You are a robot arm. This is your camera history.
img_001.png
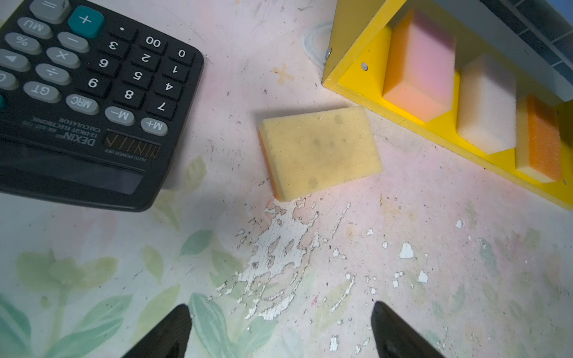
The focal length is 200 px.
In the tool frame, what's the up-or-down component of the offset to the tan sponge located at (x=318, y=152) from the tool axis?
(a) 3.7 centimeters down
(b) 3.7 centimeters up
b
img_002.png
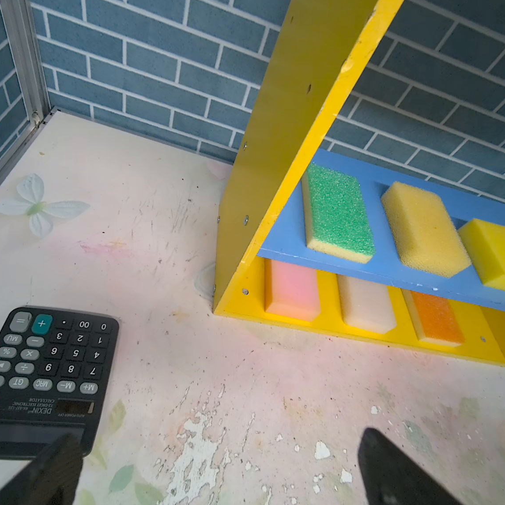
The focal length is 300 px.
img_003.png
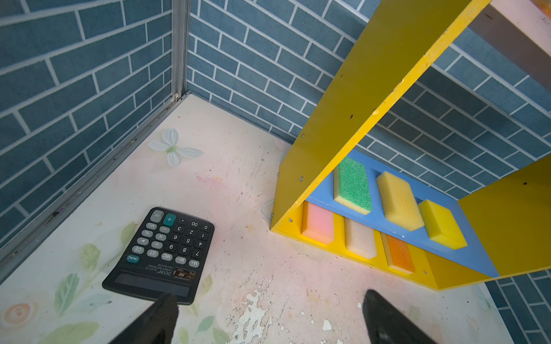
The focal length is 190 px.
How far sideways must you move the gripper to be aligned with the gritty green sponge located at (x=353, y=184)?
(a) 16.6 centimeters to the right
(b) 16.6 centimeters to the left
a
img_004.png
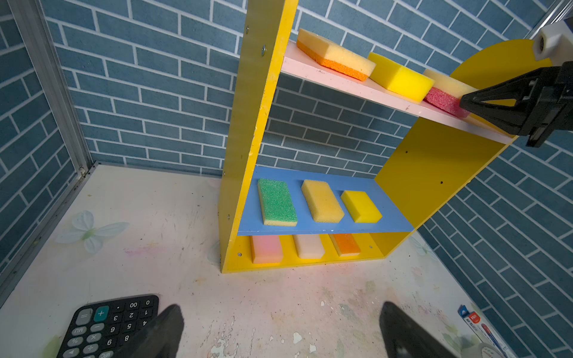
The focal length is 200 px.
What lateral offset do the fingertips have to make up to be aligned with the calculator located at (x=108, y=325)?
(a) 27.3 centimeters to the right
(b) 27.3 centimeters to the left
b
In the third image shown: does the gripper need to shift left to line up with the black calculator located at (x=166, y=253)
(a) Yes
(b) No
a
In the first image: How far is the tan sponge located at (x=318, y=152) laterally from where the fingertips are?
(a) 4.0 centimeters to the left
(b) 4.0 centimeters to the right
b
